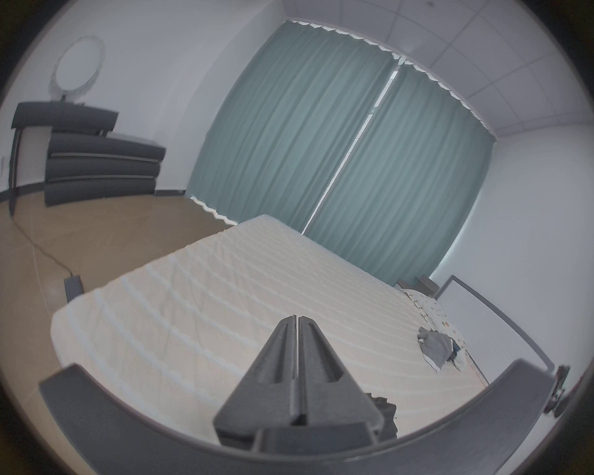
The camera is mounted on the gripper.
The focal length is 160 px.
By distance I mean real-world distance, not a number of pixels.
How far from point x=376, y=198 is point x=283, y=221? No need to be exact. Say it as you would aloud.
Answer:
One hundred three centimetres
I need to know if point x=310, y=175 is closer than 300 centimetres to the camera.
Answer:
Yes
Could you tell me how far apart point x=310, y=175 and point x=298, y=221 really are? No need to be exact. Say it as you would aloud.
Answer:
Fifty centimetres
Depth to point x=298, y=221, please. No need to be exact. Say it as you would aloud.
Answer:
One hundred seventy-four centimetres
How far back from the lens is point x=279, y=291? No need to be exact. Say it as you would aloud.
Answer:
Fifty-seven centimetres
